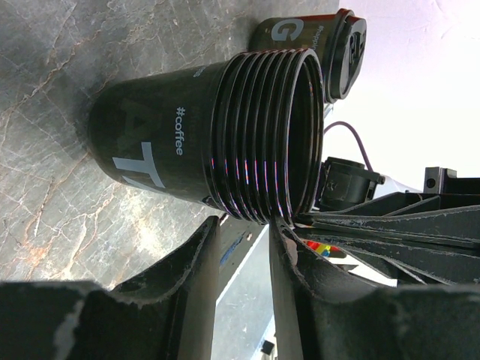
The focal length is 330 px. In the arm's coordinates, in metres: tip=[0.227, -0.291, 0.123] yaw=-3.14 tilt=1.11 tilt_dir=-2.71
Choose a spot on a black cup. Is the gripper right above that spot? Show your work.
Black cup: pixel (331, 34)
Where the gripper would land: (176, 200)
Error right in the image ≈ 0.207 m
Error up in the image ≈ 0.065 m
Image right, in the arm's axes = (cos(yaw), sin(yaw)) = (cos(-3.14), sin(-3.14)) = (-1.000, -0.002)
Image up, in the arm's axes = (-sin(yaw), cos(yaw)) = (0.002, -1.000)
Move = error right · image right + error up · image up = 0.207 · (-1.000, -0.002) + 0.065 · (0.002, -1.000) = (-0.207, -0.065) m
Goal = tip + move = (0.227, -0.291) + (-0.207, -0.065) = (0.020, -0.356) m
Distance to move = √((-0.207)² + (-0.065)²) = 0.217 m
Lined up (within 0.02 m)? 0.217 ≥ 0.02, so no
